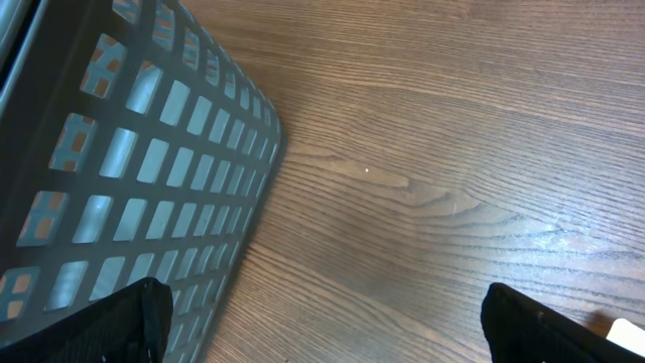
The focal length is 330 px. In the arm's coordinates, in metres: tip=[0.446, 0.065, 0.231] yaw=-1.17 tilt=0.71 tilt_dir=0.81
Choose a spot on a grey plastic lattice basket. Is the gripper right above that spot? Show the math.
Grey plastic lattice basket: pixel (144, 140)
Going straight down, the gripper lands at: (400, 259)
Gap right in the image ≈ -0.115 m
Gap up in the image ≈ 0.069 m
Image right, in the arm's axes = (cos(yaw), sin(yaw)) = (cos(-1.17), sin(-1.17)) = (0.390, -0.921)
Image up, in the arm's axes = (-sin(yaw), cos(yaw)) = (0.921, 0.390)
Move = gap right · image right + gap up · image up = -0.115 · (0.390, -0.921) + 0.069 · (0.921, 0.390) = (0.019, 0.133) m
Goal = tip + move = (0.446, 0.065) + (0.019, 0.133) = (0.465, 0.198) m
Distance to move = √(0.019² + 0.133²) = 0.134 m
Lined up (within 0.02 m)? 0.134 ≥ 0.02, so no
